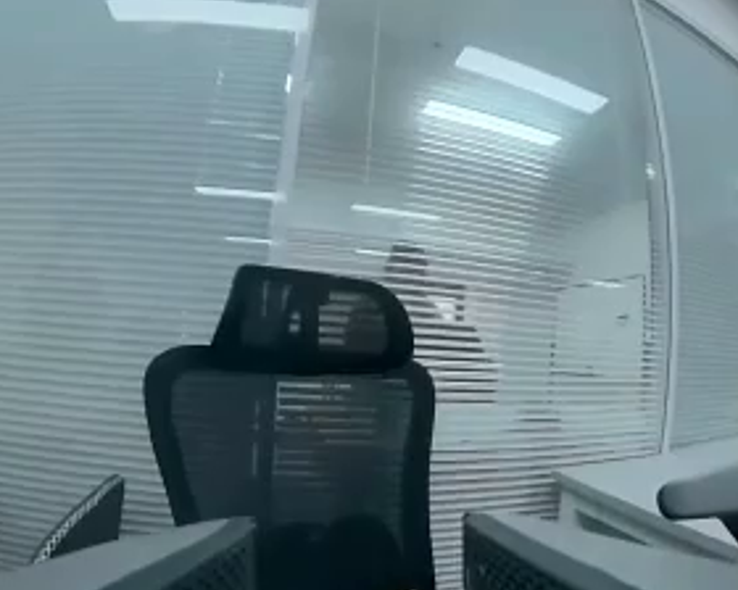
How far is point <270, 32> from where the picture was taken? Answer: Approximately 82.7 cm
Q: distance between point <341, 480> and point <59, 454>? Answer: Approximately 55.6 cm
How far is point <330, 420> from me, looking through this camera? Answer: Approximately 66.2 cm
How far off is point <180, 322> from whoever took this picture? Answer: Approximately 71.9 cm
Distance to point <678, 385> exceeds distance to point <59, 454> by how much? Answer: Approximately 38.4 cm
